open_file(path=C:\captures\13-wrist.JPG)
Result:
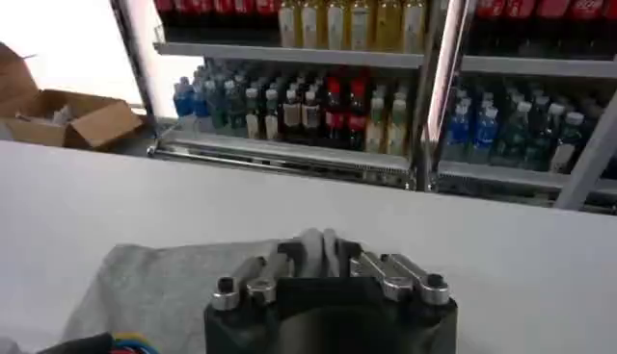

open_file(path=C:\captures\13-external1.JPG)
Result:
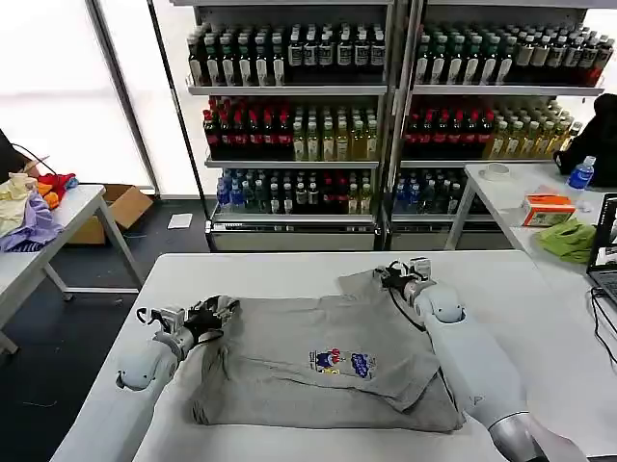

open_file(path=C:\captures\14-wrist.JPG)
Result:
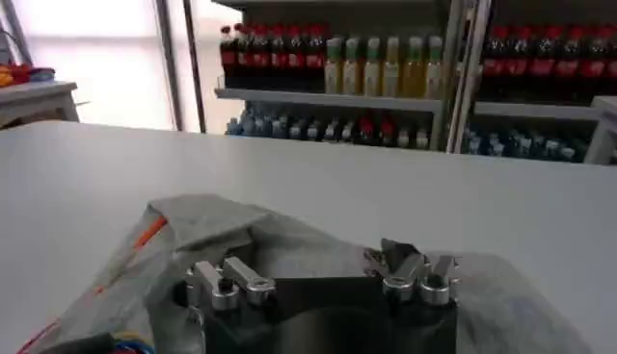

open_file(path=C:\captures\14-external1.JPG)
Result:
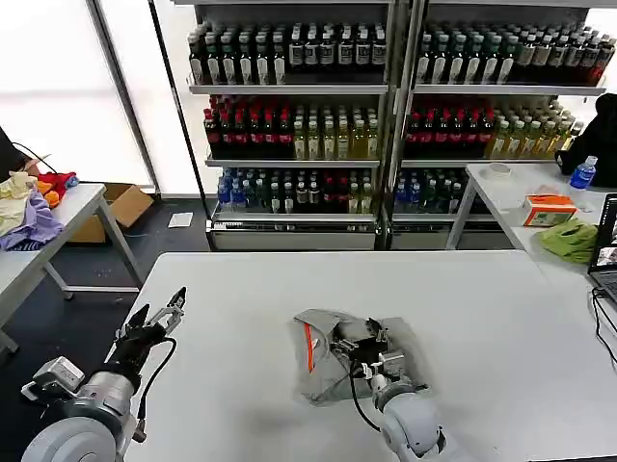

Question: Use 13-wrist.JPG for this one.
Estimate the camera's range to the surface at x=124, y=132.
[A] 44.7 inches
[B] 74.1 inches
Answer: [B]

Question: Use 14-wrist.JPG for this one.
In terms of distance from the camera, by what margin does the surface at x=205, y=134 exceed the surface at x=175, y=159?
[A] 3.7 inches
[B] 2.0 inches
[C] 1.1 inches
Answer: [A]

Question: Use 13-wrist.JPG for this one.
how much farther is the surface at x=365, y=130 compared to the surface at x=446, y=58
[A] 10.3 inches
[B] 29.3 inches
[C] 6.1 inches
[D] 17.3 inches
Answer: [A]

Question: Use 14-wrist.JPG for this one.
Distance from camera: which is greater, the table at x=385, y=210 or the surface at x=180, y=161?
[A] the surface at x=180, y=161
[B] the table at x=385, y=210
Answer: [A]

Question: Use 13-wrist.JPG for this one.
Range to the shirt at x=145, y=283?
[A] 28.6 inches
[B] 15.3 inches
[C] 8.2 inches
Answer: [C]

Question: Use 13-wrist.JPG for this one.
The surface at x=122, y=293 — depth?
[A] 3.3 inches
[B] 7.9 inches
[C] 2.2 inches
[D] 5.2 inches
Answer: [B]

